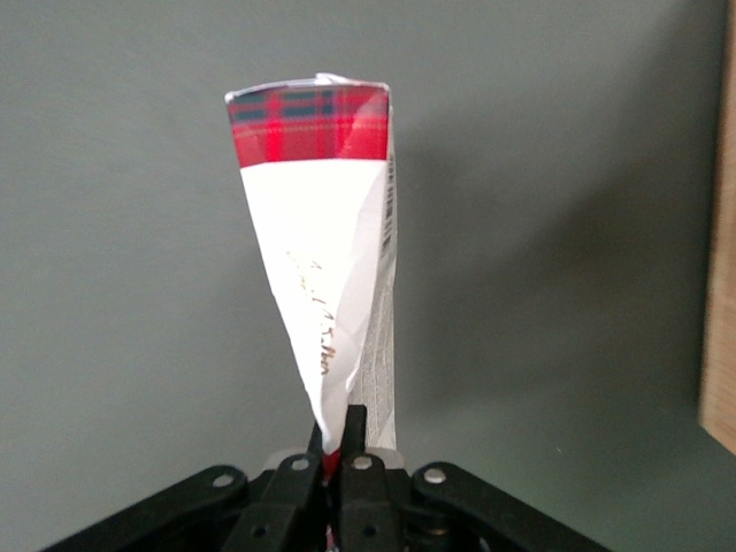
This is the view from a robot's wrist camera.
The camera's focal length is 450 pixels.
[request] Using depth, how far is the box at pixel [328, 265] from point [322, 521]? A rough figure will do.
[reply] Estimated: 7 cm.
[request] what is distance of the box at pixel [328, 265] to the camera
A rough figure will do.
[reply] 12 cm, roughly.
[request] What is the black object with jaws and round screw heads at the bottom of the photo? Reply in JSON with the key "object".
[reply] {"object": "gripper"}
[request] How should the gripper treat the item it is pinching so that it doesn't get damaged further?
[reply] Hold it with a light, steady grip, because its thin sides crumple easily.
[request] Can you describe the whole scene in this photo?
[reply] A black gripper holds up a crumpled white package with a red plaid band along its top. Behind it is a plain grey surface with a soft shadow, and a light wood-coloured edge shows at the right.
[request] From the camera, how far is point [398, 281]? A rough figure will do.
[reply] The camera is 33 cm from point [398, 281].
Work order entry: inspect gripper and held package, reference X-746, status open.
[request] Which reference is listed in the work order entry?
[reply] The work order entry lists reference X-746.
